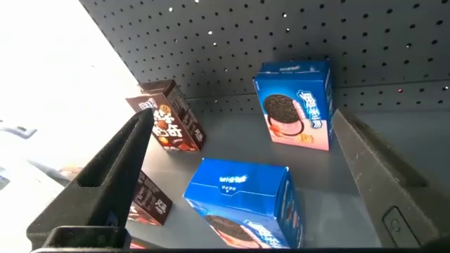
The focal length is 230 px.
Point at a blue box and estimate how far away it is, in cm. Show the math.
Pixel: (292, 83)
Opposite edges: (261, 106), (331, 105)
Size in the image = √((331 − 261)² + (106 − 105)²) = 70 px
Physical size ≈ 9.8 cm
Depth = focal length × physical size / size in the image = 230 × 9.8 / 70 = 32.2 cm
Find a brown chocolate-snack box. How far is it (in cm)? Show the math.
Pixel: (178, 133)
Opposite edges: (144, 83), (197, 151)
Size in the image = √((197 − 144)² + (151 − 83)²) = 86 px
Physical size ≈ 16.5 cm
Depth = focal length × physical size / size in the image = 230 × 16.5 / 86 = 44.1 cm
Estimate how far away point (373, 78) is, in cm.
35.0
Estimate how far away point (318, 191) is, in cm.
32.8
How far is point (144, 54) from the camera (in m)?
0.47
